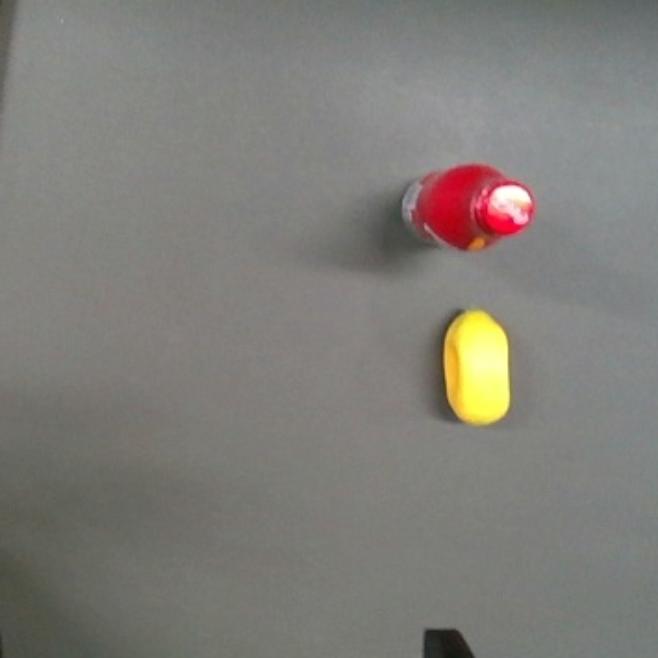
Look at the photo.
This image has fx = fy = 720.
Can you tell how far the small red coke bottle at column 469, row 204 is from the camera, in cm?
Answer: 37.7 cm
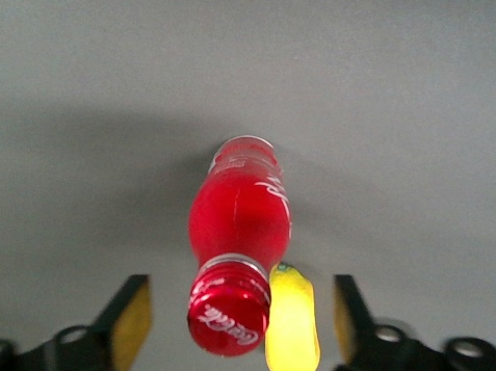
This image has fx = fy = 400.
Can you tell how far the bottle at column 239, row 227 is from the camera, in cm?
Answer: 15.9 cm
